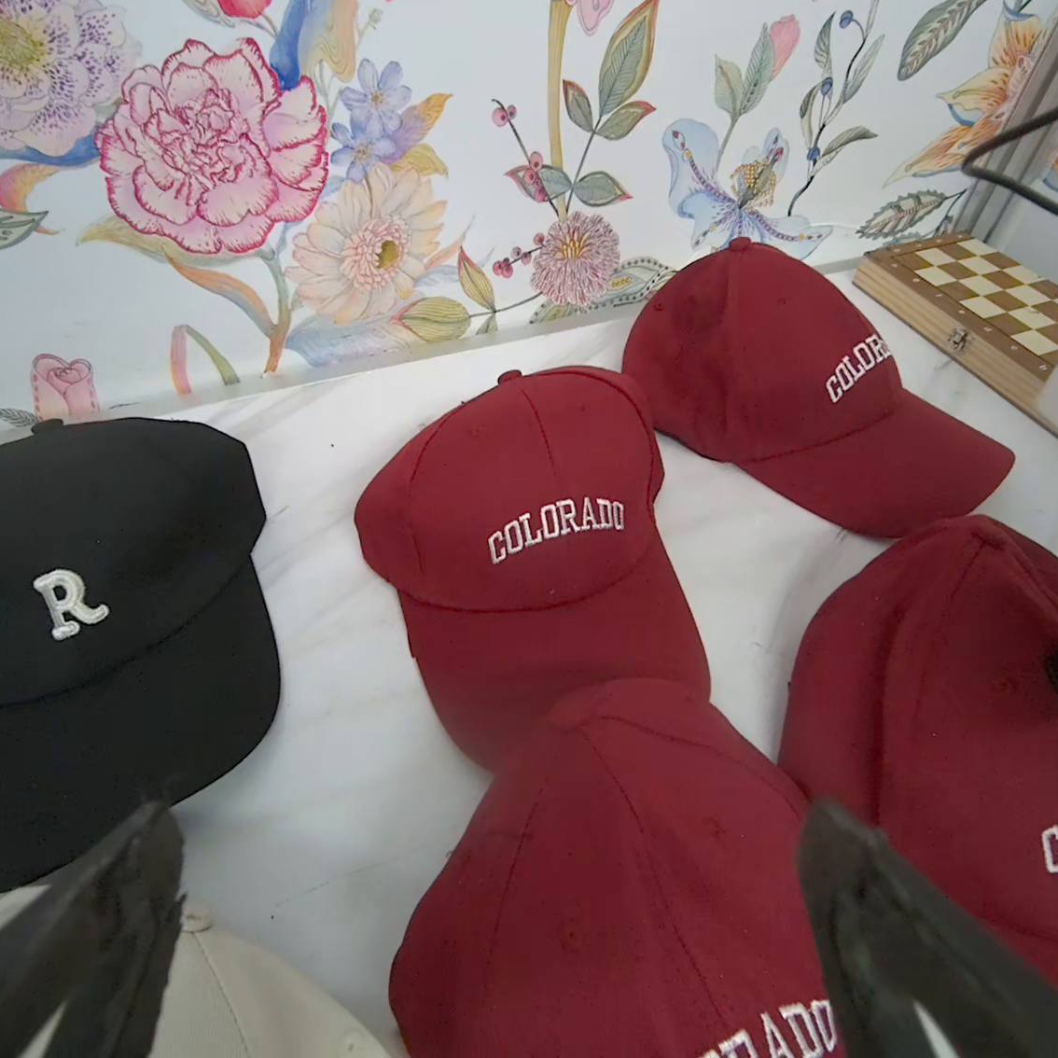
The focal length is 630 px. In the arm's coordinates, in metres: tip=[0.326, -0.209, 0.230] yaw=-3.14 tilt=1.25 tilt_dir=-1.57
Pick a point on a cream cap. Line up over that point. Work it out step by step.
Cream cap: at (231, 995)
Where the gripper would land: (490, 992)
Gap right in the picture ≈ -0.081 m
Gap up in the picture ≈ 0.000 m
Picture right, in the arm's axes = (cos(yaw), sin(yaw)) = (cos(-3.14), sin(-3.14)) = (-1.000, -0.002)
Picture up, in the arm's axes = (-sin(yaw), cos(yaw)) = (0.002, -1.000)
Move = gap right × picture right + gap up × picture up = -0.081 × (-1.000, -0.002) + 0.000 × (0.002, -1.000) = (0.081, 0.000) m
New position = tip + move = (0.326, -0.209) + (0.081, 0.000) = (0.407, -0.209) m
Length of the move = √(0.081² + 0.000²) = 0.081 m
Lined up before moving (within 0.02 m)? 0.081 ≥ 0.02, so no
